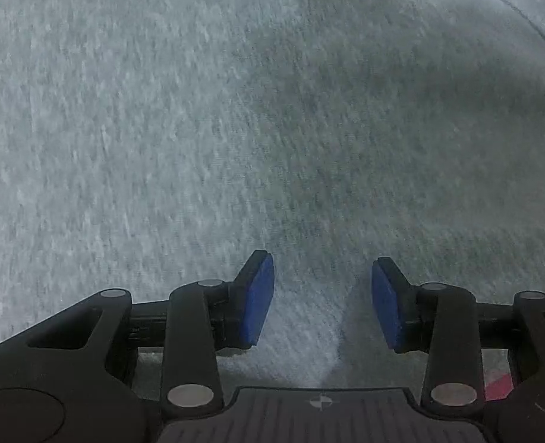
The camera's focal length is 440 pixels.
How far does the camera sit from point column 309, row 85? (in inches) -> 7.4 inches.
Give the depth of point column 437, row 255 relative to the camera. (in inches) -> 6.8 inches.
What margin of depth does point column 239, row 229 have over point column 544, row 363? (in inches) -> 4.1 inches.
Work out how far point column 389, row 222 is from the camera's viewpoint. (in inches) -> 7.0 inches.
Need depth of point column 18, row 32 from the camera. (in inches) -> 6.3 inches.
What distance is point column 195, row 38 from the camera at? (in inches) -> 7.1 inches.
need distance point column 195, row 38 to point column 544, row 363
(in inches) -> 6.9 inches.
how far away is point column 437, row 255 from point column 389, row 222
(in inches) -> 1.0 inches.
